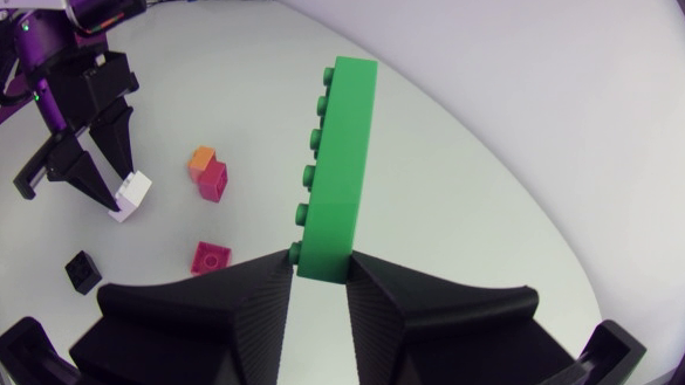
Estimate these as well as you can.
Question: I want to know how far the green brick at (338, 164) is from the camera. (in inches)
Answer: 4.8

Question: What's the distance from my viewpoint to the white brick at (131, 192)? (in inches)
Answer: 7.2

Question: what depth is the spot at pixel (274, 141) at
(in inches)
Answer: 13.2

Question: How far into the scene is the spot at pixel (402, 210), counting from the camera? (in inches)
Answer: 13.1

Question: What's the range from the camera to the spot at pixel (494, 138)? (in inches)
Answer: 19.3

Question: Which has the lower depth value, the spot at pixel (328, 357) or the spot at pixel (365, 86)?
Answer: spot at pixel (365, 86)

